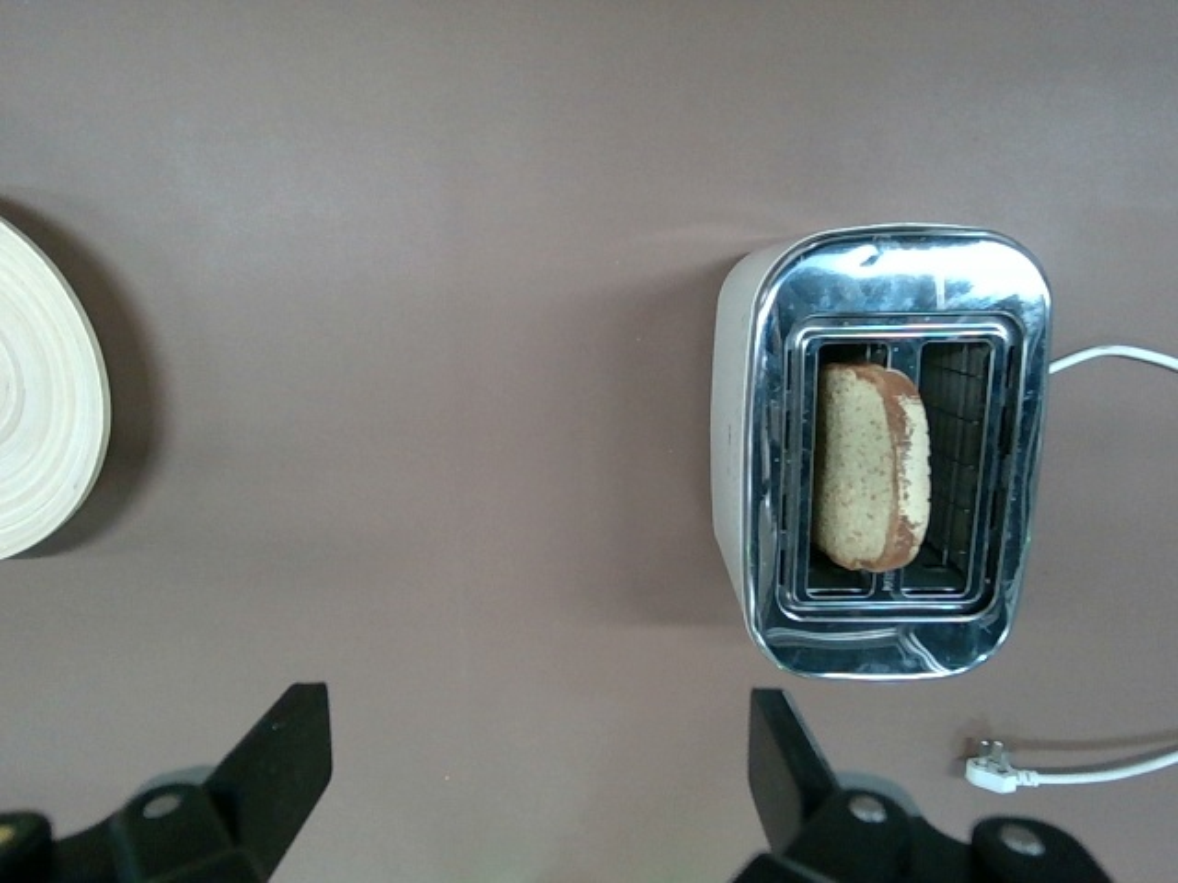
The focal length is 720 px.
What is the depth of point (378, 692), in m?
0.615
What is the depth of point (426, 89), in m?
0.506
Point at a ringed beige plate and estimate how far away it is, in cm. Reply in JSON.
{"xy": [56, 394], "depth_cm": 51.4}
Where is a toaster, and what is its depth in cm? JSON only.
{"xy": [943, 304], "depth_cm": 34.9}
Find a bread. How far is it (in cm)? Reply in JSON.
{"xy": [869, 519], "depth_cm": 34.8}
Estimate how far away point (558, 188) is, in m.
0.517
